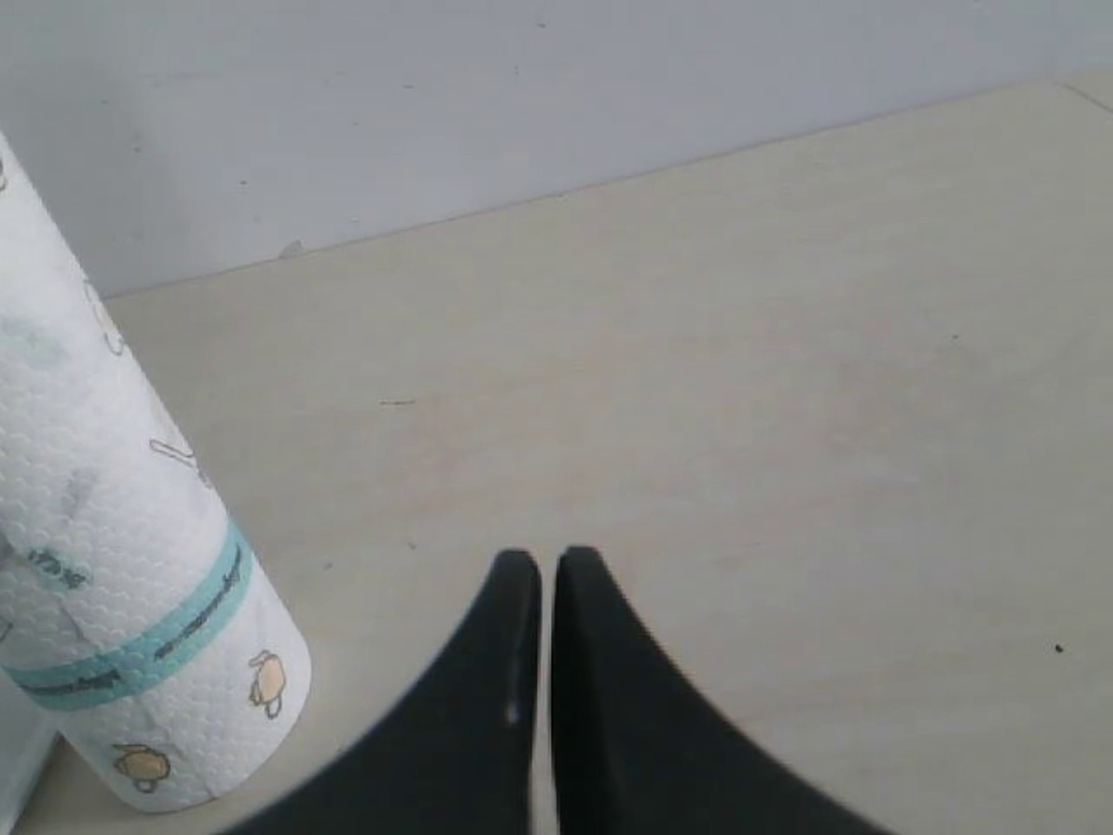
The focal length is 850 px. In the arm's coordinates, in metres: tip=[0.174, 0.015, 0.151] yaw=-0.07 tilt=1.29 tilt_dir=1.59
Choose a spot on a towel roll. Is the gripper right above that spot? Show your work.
Towel roll: at (122, 576)
Spot straight below the gripper: below the image
Error right in the image ≈ -0.151 m
Error up in the image ≈ 0.096 m
Image right, in the arm's axes = (cos(yaw), sin(yaw)) = (cos(-0.07), sin(-0.07)) = (0.998, -0.070)
Image up, in the arm's axes = (-sin(yaw), cos(yaw)) = (0.070, 0.998)
Move = error right × image right + error up × image up = -0.151 × (0.998, -0.070) + 0.096 × (0.070, 0.998) = (-0.144, 0.106) m
New position = tip + move = (0.174, 0.015) + (-0.144, 0.106) = (0.030, 0.121) m
Length of the move = √((-0.144)² + 0.106²) = 0.179 m
Lined up (within 0.02 m)? 0.179 ≥ 0.02, so no
